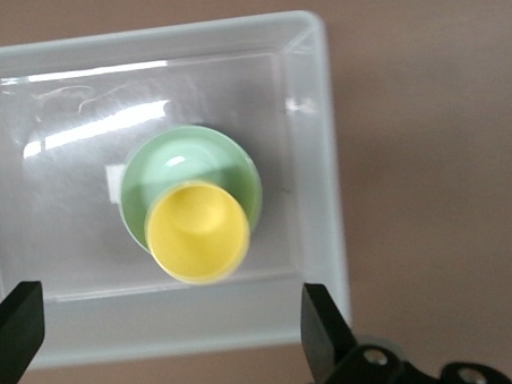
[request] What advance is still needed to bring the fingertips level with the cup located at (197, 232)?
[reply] Close to 19.2 cm.
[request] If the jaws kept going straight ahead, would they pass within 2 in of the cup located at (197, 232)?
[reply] yep
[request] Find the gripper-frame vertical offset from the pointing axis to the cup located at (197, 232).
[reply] It's 2.7 cm down in the gripper's frame.
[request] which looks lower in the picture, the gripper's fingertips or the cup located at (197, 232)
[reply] The gripper's fingertips are lower in the picture.
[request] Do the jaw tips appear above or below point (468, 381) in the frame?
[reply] In the frame, the jaw tips are above point (468, 381).
